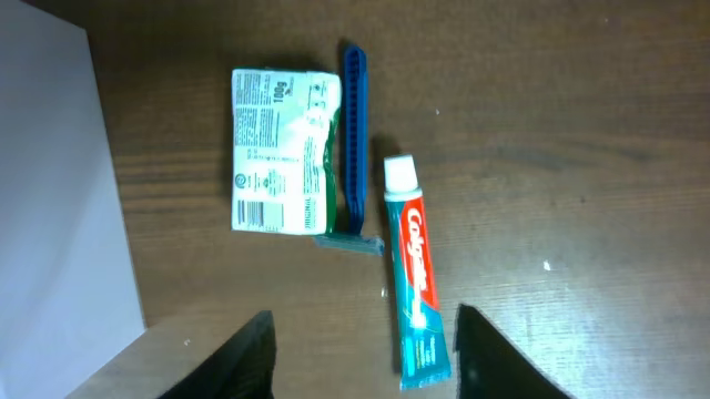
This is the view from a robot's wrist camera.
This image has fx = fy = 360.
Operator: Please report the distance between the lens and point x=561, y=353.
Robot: 22.6 cm
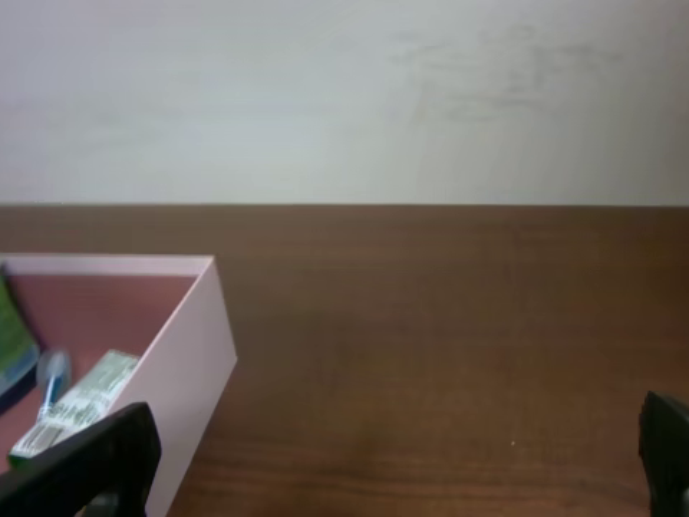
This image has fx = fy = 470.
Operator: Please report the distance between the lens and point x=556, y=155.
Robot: 56.1 cm
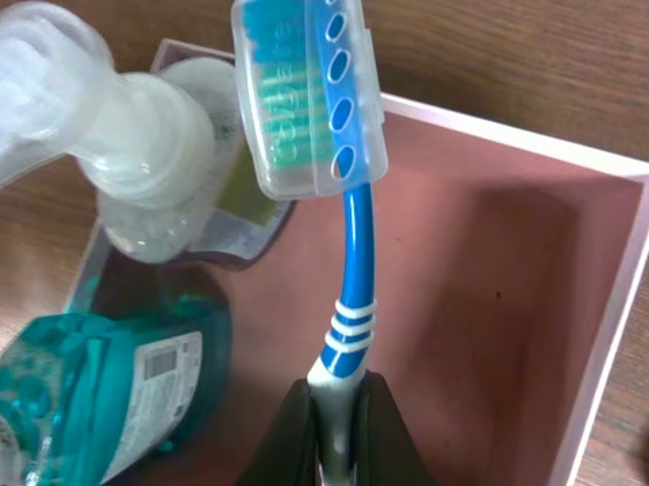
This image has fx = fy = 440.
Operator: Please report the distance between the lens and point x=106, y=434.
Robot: 15.3 cm
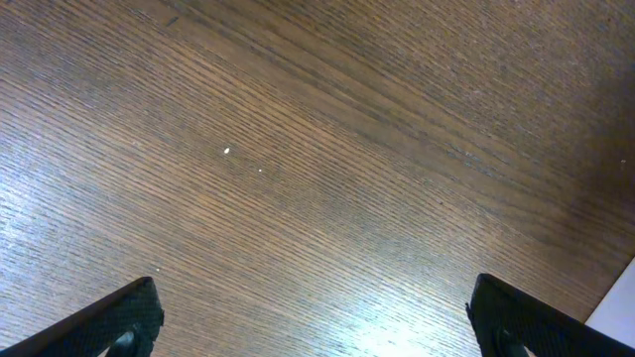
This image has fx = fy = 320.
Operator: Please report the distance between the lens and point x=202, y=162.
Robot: 15.2 cm
